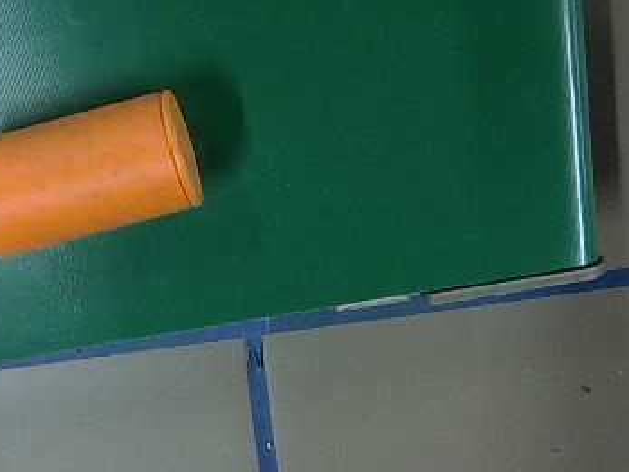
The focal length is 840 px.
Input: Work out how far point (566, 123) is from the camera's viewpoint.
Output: Roughly 34.7 centimetres
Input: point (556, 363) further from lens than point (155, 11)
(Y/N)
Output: Y
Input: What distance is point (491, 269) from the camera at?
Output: Roughly 35.8 centimetres
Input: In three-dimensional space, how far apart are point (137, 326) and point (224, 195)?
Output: Roughly 6.7 centimetres
